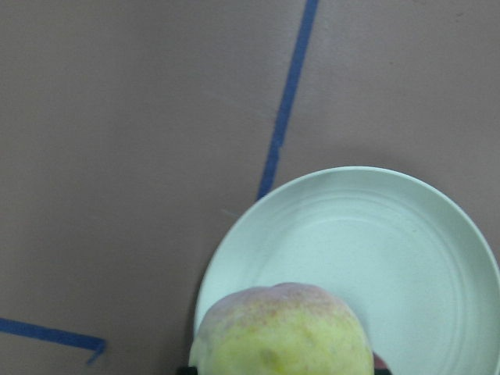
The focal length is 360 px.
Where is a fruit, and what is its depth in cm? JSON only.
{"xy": [289, 328], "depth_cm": 15.5}
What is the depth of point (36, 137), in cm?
27.5
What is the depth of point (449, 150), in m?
0.30
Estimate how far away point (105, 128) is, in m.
0.28
